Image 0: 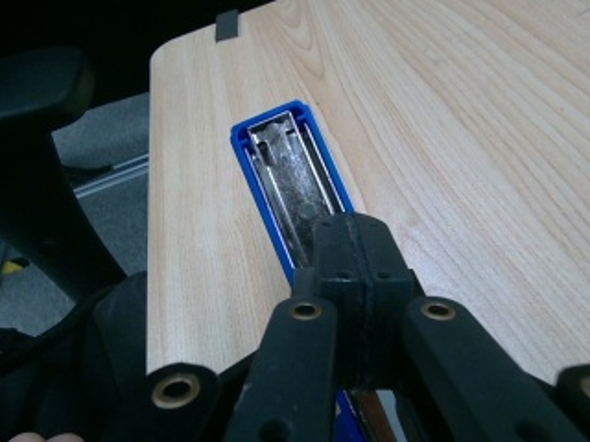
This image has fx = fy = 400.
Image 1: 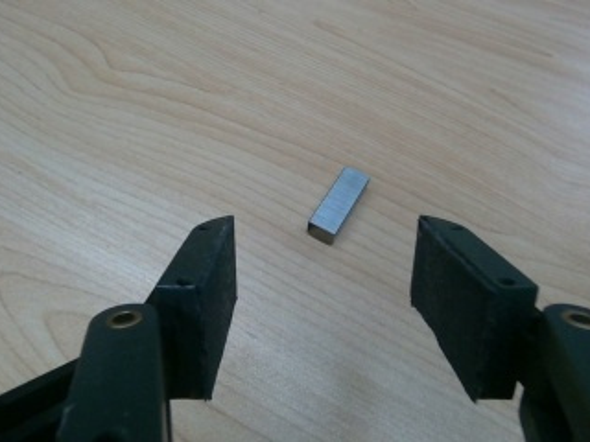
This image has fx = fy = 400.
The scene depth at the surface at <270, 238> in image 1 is 16.8 centimeters.
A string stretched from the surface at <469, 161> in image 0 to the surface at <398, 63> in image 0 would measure 9.9 centimeters.
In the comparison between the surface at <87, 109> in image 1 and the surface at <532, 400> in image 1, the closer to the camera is the surface at <532, 400> in image 1.
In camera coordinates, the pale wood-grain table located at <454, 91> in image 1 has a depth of 22.8 centimeters.
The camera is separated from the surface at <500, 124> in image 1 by 21.6 centimeters.
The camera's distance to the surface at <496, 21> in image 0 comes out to 26.0 centimeters.
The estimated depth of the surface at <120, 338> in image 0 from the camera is 27.5 centimeters.
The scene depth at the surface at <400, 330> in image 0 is 7.4 centimeters.
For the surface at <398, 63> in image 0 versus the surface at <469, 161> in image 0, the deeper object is the surface at <398, 63> in image 0.
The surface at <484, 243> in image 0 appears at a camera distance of 16.9 centimeters.
